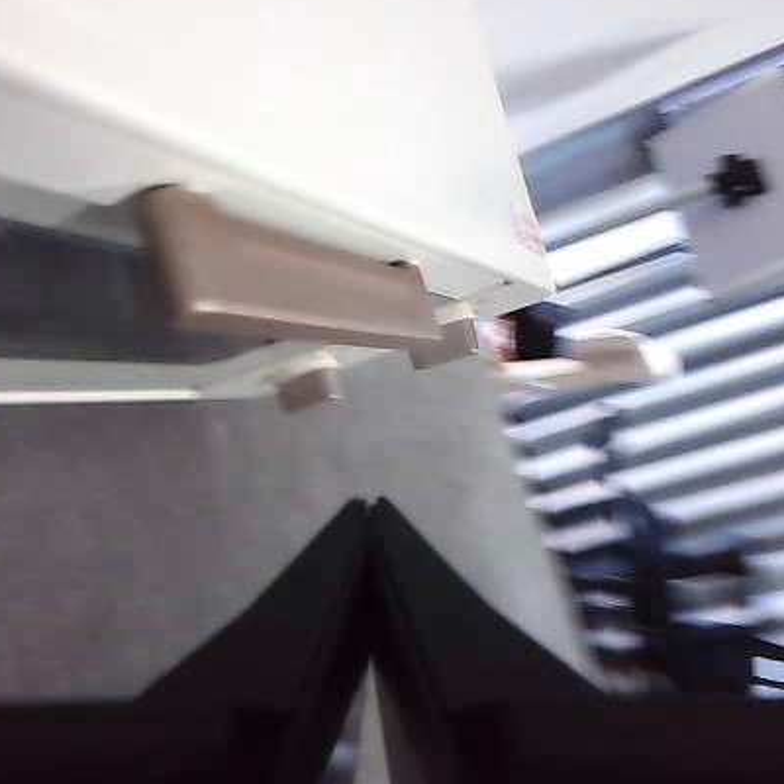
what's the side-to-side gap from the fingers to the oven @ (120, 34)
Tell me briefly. Best guess: 41 millimetres to the left.
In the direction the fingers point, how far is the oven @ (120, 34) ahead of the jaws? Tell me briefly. Something like 49 millimetres.
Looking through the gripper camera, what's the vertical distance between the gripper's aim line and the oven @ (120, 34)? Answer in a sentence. I'd say 68 millimetres up.
